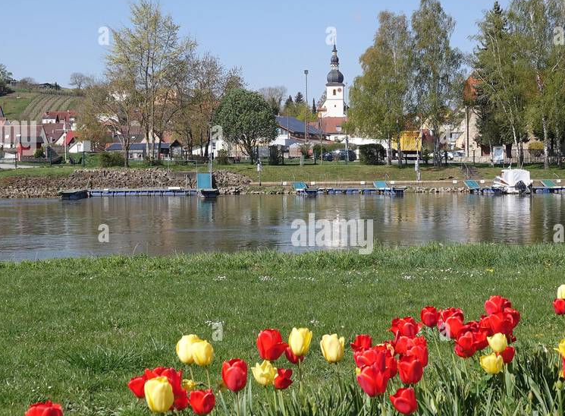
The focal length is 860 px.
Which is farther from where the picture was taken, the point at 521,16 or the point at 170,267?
the point at 521,16

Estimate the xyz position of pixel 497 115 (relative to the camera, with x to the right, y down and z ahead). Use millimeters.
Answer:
(17664, -7619, 70634)

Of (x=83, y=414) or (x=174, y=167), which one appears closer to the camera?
(x=83, y=414)

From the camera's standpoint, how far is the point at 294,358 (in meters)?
4.26

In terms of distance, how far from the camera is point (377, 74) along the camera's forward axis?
7232cm

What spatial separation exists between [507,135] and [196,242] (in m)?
49.6

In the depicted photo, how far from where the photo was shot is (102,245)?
30.1m

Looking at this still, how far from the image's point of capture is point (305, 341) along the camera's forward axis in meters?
4.12

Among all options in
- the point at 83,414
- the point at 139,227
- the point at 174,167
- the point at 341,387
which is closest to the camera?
the point at 341,387

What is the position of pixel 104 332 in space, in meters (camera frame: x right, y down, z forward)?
(-2.00, 1.40, 9.76)

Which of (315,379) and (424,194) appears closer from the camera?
(315,379)

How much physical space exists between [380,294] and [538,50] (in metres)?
58.2

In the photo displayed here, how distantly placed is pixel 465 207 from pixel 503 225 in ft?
38.1

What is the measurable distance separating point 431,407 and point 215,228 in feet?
108

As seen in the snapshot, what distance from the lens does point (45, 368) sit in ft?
25.7

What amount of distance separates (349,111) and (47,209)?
101ft

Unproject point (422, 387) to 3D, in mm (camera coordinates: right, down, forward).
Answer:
(802, 1025, 4851)

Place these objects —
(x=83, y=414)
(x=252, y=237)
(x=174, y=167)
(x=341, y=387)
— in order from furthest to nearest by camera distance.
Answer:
(x=174, y=167), (x=252, y=237), (x=83, y=414), (x=341, y=387)

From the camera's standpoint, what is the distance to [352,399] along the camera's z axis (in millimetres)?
4604

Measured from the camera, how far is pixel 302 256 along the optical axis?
18.4 m

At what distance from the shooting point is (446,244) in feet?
70.9

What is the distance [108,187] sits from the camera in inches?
2709

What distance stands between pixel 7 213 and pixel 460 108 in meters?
40.7
